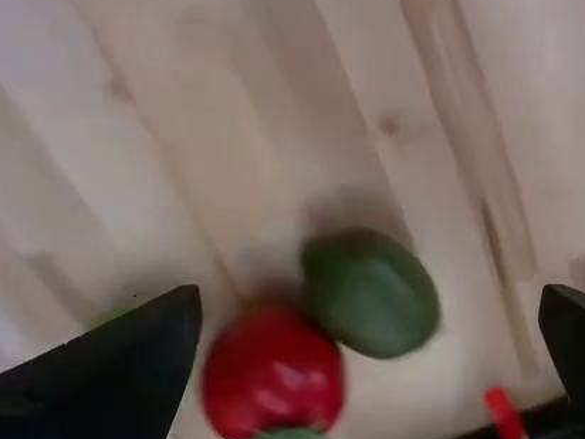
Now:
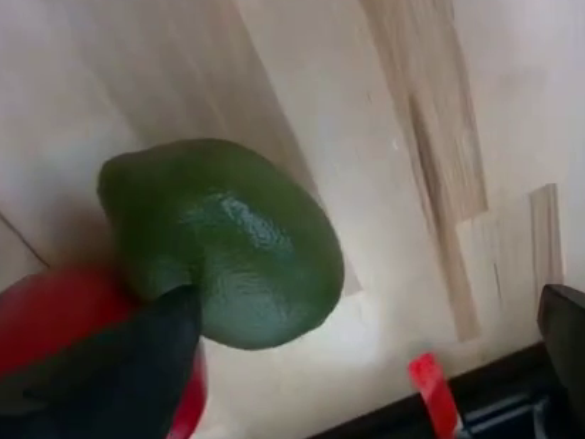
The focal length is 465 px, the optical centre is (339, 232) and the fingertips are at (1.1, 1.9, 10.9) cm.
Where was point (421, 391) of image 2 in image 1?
[493, 419]
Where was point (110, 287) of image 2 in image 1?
[299, 319]
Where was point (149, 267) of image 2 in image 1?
[330, 306]
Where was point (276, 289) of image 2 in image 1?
[401, 318]
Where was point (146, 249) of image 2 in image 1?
[330, 295]
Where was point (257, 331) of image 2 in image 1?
[387, 346]
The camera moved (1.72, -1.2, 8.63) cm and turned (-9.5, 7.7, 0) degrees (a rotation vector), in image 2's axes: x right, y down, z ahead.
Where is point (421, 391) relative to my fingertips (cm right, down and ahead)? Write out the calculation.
In image 1: (493, 419)
Lens distortion: small
Without the rotation = (493, 419) rotated by (9.5, -7.7, 0) degrees = (420, 330)
Disparity in y = 330 - 391 = -61 px
Pixels from centre = 330 - 232 = 98 px
Depth = (focal length · move down - pixels from centre · move ahead) / disparity = (465 · (-1.2) - 98 · 8.63) / (-61) = (-558 - 845.74) / (-61) = -1403.74 / (-61) = 23.0 cm
Right of the camera = (x - centre x) · depth / focal length = (421 - 339) · 23.0 / 465 = 4.1 cm
Down from the camera = (y - centre y) · depth / focal length = (391 - 232) · 23.0 / 465 = 7.9 cm
Offset = (right, down, depth) - fingertips = (4.1, 7.9, 23.0) - (1.1, 1.9, 10.9) = (3.0, 6.0, 12.1) cm
Would closing now pinch that exact spot? no
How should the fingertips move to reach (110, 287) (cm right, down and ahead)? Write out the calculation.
In image 1: (299, 319)
Lens distortion: small
Without the rotation = (299, 319) rotated by (9.5, -7.7, 0) degrees = (236, 242)
Disparity in x = 236 - 110 = 126 px
Pixels from centre = 236 - 339 = -103 px
Depth = (focal length · move right - pixels from centre · move ahead) / disparity = (465 · 1.72 - (-103) · 8.63) / 126 = (799.8 - (-888.89)) / 126 = 1688.69 / 126 = 13.4 cm
Right of the camera = (x - centre x) · depth / focal length = (110 - 339) · 13.4 / 465 = -6.6 cm
Down from the camera = (y - centre y) · depth / focal length = (287 - 232) · 13.4 / 465 = 1.6 cm
Offset = (right, down, depth) - fingertips = (-6.6, 1.6, 13.4) - (1.1, 1.9, 10.9) = (-7.7, -0.3, 2.5) cm
Would closing now pinch that exact spot? no
